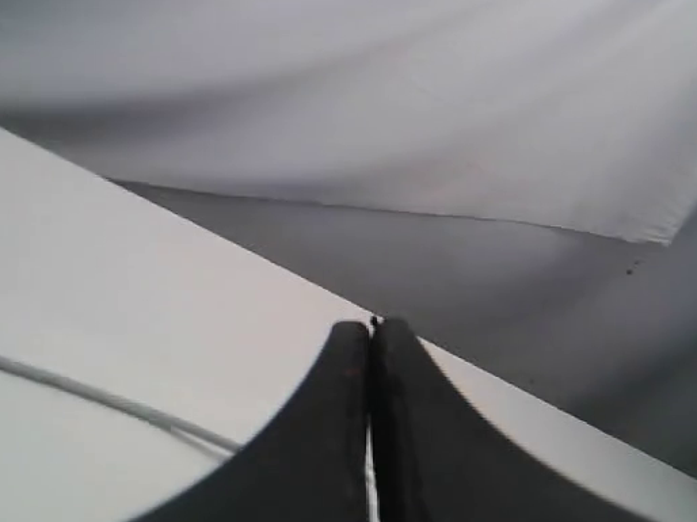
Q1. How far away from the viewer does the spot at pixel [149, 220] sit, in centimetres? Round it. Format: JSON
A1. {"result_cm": 65}

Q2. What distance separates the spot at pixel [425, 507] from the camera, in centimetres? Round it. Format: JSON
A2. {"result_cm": 6}

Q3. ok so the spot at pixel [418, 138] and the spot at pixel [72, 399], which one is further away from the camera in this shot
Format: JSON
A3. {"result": "spot at pixel [418, 138]"}

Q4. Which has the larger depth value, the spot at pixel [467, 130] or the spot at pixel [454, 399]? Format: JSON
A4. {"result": "spot at pixel [467, 130]"}

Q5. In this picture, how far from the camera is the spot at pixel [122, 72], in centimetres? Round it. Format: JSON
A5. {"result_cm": 80}

